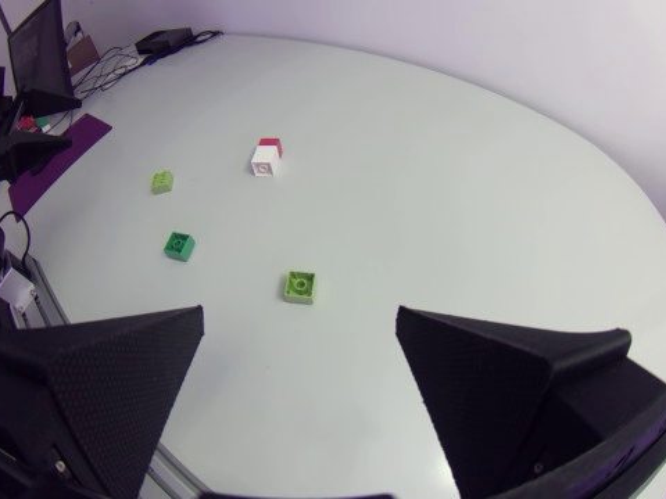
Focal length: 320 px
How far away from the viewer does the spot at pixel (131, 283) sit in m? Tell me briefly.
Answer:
Maybe 0.378m.
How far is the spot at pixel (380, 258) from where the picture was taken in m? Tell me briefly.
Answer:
It's roughly 0.386m from the lens.
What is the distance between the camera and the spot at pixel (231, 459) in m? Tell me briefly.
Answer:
About 0.266m from the camera.
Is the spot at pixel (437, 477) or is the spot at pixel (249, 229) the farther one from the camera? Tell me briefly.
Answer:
The spot at pixel (249, 229) is further.
